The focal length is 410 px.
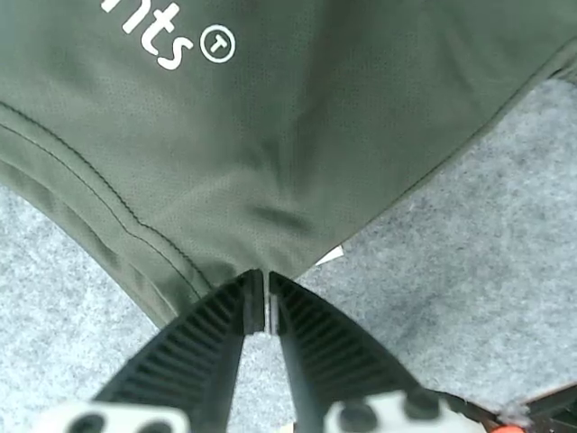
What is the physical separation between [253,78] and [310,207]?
0.182 feet

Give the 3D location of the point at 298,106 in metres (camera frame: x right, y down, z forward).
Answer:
(0.005, -0.042, 0.154)

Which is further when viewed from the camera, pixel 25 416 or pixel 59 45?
pixel 25 416

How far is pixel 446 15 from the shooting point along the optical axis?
143 mm

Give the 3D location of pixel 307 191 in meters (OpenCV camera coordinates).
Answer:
(0.009, -0.011, 0.165)

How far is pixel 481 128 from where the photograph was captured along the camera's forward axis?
0.521 ft

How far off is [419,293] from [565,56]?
110 mm

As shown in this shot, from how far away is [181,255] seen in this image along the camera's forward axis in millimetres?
175

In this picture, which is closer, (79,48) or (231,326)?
(231,326)

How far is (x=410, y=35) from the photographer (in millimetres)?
146

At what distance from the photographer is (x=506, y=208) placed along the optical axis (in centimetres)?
17.2

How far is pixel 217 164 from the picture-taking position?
163 millimetres

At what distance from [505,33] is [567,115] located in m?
0.041

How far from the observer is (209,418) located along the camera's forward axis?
81 mm

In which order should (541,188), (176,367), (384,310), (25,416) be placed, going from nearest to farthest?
(176,367) → (541,188) → (384,310) → (25,416)

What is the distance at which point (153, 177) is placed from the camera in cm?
16.5

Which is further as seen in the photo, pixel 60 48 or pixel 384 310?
pixel 384 310

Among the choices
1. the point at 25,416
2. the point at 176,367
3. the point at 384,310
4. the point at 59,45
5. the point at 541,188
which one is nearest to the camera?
the point at 176,367

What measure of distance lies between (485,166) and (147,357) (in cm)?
14.3

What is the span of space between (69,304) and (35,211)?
0.046 m

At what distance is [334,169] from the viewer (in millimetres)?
163

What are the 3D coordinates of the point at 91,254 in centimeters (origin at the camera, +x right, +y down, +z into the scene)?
(-8.4, 1.6, 17.6)

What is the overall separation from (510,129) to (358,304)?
3.80 inches
